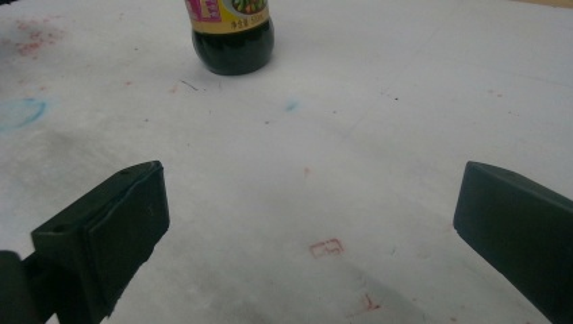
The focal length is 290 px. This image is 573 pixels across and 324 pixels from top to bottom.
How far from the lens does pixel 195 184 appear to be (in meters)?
0.16

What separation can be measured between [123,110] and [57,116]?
4.9cm

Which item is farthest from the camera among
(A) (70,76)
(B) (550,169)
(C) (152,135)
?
(A) (70,76)

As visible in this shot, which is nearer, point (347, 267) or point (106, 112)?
point (347, 267)

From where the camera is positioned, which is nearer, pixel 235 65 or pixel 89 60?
pixel 235 65

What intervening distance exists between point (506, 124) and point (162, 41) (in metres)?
0.30

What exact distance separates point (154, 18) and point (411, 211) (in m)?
0.34

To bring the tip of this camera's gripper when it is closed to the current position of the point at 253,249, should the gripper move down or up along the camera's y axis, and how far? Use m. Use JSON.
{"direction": "down", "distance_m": 0.033}

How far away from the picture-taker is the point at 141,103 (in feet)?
0.71

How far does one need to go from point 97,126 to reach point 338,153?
0.537 ft

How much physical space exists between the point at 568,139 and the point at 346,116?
126mm

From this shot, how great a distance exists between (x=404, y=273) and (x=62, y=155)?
20.5cm

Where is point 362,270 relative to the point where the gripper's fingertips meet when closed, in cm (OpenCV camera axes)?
(2.3, 3.9, 1.0)

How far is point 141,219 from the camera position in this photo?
0.07m

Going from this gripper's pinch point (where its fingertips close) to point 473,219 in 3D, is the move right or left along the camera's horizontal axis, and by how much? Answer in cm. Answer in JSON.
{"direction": "right", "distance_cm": 4.4}

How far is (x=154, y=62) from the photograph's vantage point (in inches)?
10.16

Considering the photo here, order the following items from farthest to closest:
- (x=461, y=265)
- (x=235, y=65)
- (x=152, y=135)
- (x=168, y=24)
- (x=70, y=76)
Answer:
(x=168, y=24) > (x=70, y=76) > (x=235, y=65) > (x=152, y=135) > (x=461, y=265)

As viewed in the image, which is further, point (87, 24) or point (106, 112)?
point (87, 24)

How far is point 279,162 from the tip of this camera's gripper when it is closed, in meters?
0.06

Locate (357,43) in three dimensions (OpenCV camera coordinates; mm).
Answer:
(64, -105, 261)

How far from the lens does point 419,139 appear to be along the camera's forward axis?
0.17 m

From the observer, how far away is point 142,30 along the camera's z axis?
30.9 centimetres

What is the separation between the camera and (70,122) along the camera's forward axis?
20.6 cm

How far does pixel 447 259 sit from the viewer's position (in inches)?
4.86

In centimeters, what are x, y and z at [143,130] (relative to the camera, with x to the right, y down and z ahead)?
(-9.4, -2.1, 19.5)

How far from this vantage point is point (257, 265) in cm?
12.7

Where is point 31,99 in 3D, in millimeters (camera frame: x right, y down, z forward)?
(-201, -49, 230)
